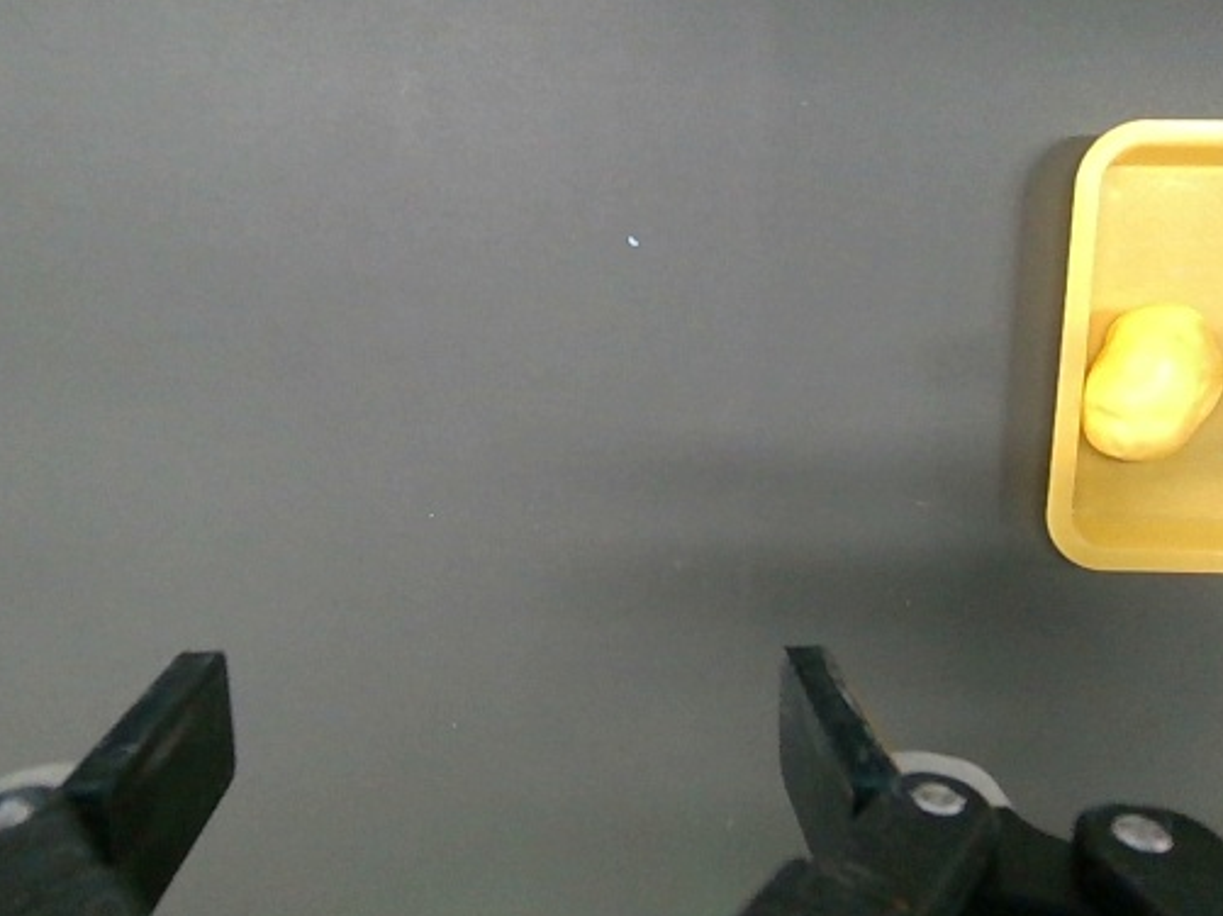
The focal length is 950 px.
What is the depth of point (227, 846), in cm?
64.6
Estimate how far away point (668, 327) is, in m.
0.580
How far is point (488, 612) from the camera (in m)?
0.612
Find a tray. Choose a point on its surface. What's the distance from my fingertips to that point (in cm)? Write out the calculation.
Where the fingertips would meet: at (508, 710), depth ≈ 16.4 cm
Tray: at (1212, 215), depth ≈ 55.2 cm
Ahead = object depth − fingertip depth = 55.2 − 16.4 = 38.8 cm
Right of the fingertips ≈ 39.0 cm
Down from the fingertips ≈ -14.4 cm
Total distance = √(ahead² + right² + down²) = √(38.8² + 39.0² + (-14.4)²) = 56.9 cm
